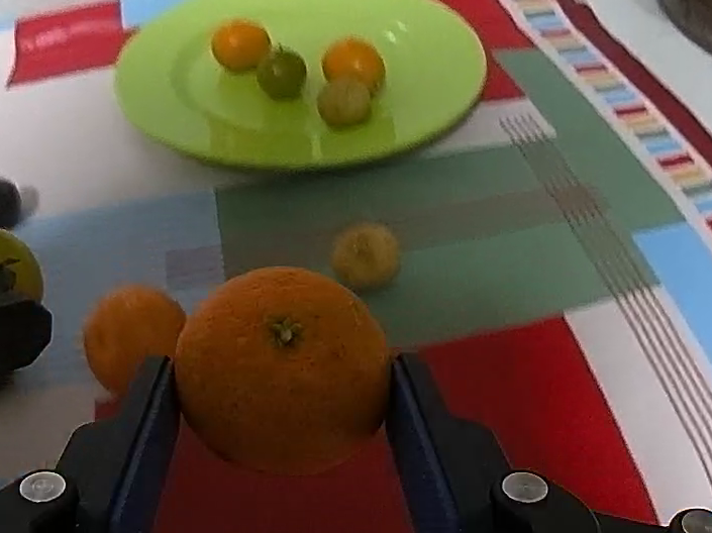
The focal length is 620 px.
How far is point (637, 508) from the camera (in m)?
0.169
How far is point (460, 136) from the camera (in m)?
0.323
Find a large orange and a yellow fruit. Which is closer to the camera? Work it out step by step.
Large orange: at (281, 365), depth ≈ 10.5 cm
Yellow fruit: at (365, 256), depth ≈ 23.8 cm
Comparison: 10.5 < 23.8
Answer: large orange
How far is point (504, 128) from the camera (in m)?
0.326
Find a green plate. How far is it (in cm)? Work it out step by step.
Location: (180, 97)
Edges: (115, 72), (485, 72)
Size in the image = 485 − 115 = 370 px
Real size ≈ 21.6 cm
Depth = focal length × real size / size in the image = 620 × 21.6 / 370 = 36.2 cm
